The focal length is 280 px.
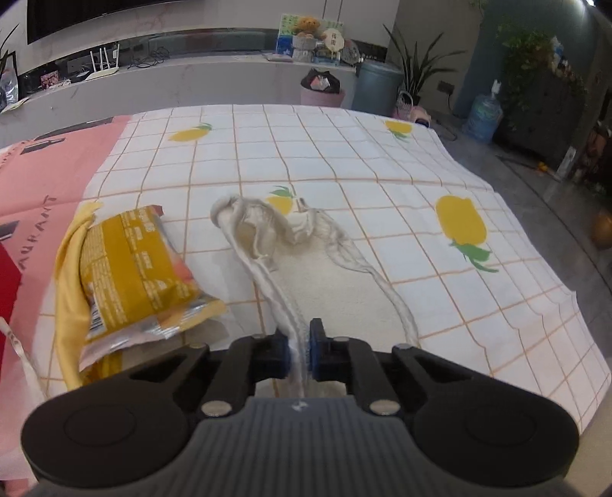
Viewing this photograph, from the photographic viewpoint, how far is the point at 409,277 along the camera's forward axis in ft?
0.69

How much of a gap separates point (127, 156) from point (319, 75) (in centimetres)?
112.8

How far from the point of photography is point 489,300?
20.6cm

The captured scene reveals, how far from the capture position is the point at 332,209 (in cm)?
24.8

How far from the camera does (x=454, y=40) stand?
1420 mm

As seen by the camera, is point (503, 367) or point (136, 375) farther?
point (503, 367)

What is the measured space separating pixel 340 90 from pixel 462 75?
1347 mm

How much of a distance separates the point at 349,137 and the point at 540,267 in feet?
0.99

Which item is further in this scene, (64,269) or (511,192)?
(511,192)

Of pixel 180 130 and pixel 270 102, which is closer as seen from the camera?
pixel 180 130

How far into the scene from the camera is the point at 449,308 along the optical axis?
195 mm

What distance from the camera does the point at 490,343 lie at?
177 mm

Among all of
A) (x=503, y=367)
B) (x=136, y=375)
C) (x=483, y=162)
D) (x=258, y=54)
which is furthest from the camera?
(x=483, y=162)

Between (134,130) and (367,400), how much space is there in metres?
0.41

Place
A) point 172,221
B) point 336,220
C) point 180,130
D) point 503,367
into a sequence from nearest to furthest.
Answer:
point 503,367, point 172,221, point 336,220, point 180,130

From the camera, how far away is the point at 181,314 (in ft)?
0.46

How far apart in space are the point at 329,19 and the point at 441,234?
68.58 inches

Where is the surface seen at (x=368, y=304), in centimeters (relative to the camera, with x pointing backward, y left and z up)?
(-18.5, -4.4, -3.1)

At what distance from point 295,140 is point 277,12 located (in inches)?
60.71

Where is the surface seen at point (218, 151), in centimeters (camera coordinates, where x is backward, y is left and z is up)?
(-29.3, 9.2, 11.7)

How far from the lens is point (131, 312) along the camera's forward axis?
0.404 feet

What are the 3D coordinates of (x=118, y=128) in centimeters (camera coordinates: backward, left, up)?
(-31.8, 26.5, 18.6)

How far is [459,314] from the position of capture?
192 millimetres
